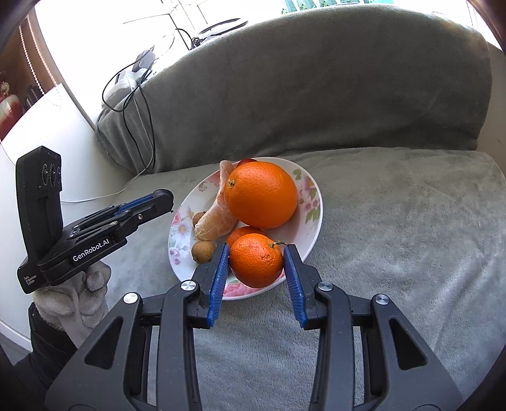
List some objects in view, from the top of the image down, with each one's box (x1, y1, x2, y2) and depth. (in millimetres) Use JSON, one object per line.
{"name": "white floral plate", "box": [168, 157, 323, 300], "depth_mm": 173}
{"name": "peeled citrus segment", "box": [194, 160, 238, 241], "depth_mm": 206}
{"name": "large orange fruit", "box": [224, 162, 298, 229], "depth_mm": 159}
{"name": "large orange fruit", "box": [226, 226, 267, 248], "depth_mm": 181}
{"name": "large orange fruit", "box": [229, 233, 283, 288], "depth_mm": 113}
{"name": "brown longan fruit", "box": [191, 240, 216, 264], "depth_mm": 182}

